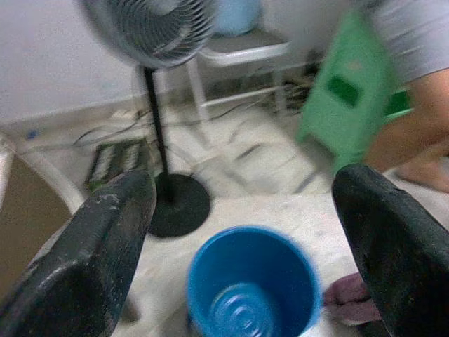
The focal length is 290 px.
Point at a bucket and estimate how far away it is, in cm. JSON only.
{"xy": [250, 291], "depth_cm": 79.3}
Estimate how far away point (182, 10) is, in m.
0.532
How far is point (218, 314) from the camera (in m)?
0.751
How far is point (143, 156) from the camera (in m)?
0.948
